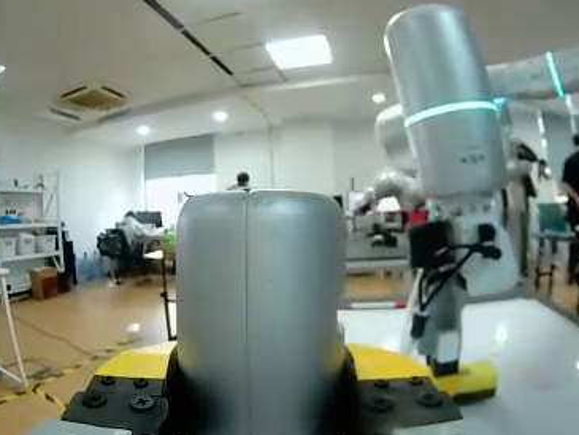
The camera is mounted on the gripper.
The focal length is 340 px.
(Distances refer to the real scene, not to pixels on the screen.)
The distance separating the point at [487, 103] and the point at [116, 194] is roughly 5.9 metres.
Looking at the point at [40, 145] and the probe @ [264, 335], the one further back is the point at [40, 145].
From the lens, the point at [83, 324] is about 2.7 metres away.
